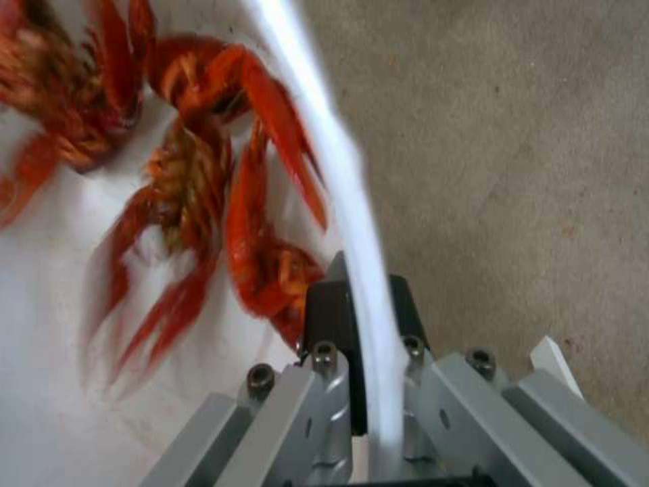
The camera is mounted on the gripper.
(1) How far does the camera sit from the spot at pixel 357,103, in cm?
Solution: Roughly 64.2 centimeters from the viewpoint.
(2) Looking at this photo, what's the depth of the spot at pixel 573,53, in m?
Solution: Its depth is about 0.568 meters.
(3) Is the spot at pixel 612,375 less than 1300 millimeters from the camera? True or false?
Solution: true
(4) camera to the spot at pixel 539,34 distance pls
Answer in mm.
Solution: Roughly 572 millimeters from the viewpoint.
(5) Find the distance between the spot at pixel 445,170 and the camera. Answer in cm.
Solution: Roughly 63.4 centimeters.
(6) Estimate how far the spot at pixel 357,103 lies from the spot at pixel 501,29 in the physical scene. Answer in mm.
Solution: Roughly 270 millimeters.
